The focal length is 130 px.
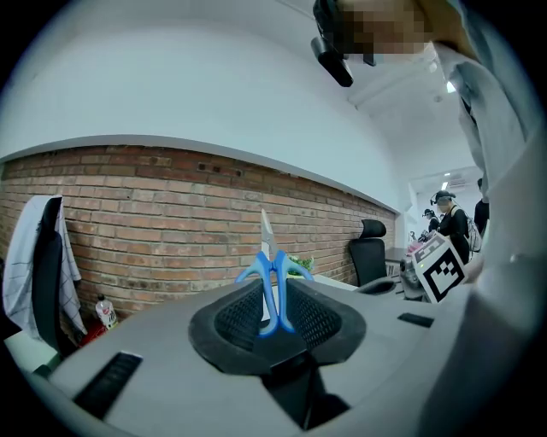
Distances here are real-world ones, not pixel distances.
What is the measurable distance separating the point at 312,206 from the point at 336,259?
53.5cm

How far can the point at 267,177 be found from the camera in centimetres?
77.7

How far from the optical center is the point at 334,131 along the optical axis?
0.938 metres

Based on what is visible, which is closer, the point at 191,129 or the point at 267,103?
the point at 191,129

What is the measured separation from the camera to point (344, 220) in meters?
1.141

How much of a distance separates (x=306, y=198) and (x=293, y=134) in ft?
1.446

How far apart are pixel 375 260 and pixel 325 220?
0.726 meters

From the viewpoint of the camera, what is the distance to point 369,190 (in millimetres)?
1192

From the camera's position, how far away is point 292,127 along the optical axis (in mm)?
710

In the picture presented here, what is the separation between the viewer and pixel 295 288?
9.4cm

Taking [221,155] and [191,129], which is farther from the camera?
[221,155]

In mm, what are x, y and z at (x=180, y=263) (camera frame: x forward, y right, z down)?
(517, -442, 221)

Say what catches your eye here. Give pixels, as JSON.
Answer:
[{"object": "scissors", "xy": [271, 286]}]

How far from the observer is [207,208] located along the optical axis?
598 mm

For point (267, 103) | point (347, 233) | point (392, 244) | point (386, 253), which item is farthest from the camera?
point (392, 244)

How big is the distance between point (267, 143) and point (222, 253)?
2.000 ft

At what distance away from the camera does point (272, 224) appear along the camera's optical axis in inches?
30.19

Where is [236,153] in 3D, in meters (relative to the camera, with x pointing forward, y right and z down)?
(0.583, -0.186, -0.313)
